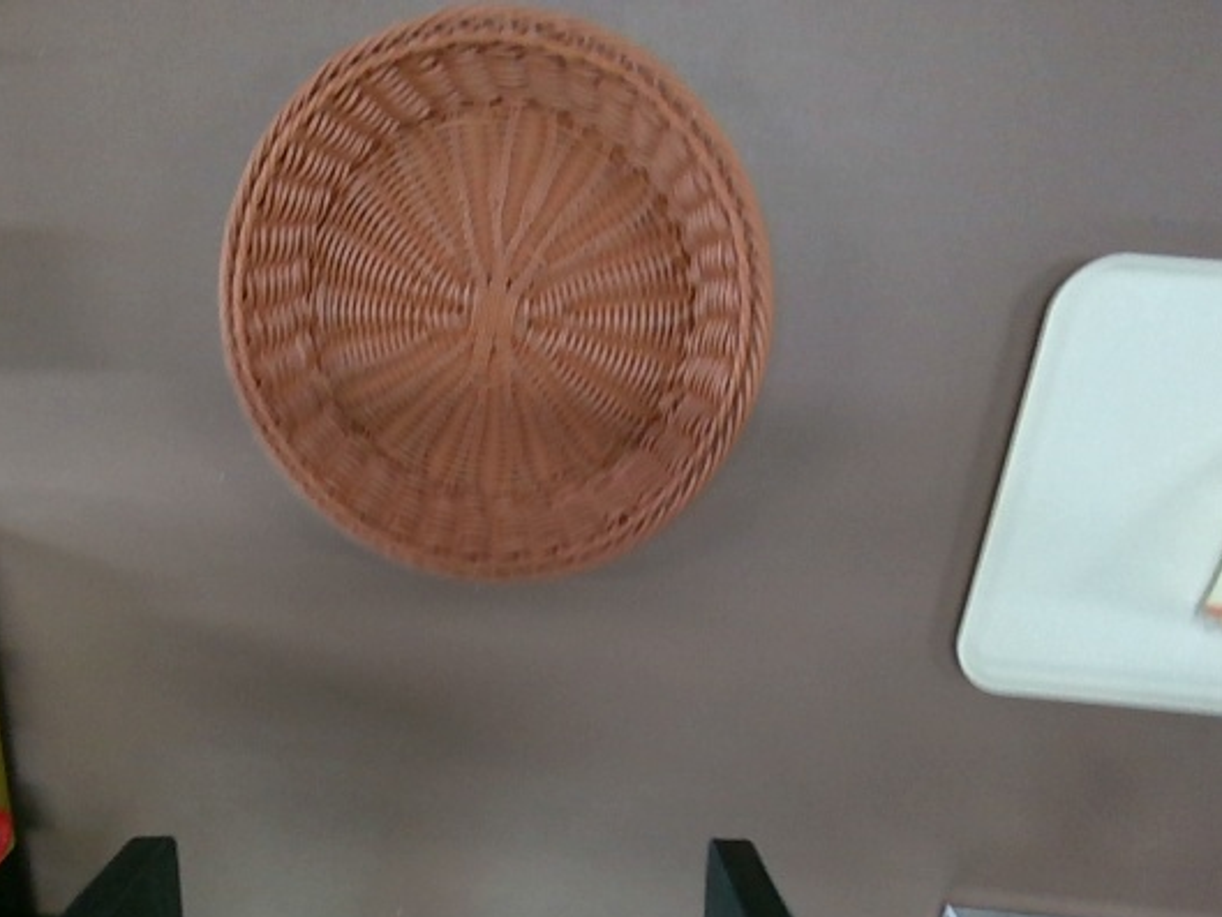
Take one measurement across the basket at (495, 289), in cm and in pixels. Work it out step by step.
Physical size ≈ 29.3 cm
Edges: (220, 293), (772, 293)
Size in the image = 772 - 220 = 552 px
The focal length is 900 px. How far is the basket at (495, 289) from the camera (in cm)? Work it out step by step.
Distance from the camera = focal length * physical size / size in the image = 900 * 29.3 / 552 = 47.8 cm
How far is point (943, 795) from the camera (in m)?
0.616
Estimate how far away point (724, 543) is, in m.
0.564
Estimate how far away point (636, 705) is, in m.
0.611
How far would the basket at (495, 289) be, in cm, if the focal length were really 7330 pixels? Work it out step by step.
Distance from the camera = focal length * physical size / size in the image = 7330 * 29.3 / 552 = 389.1 cm
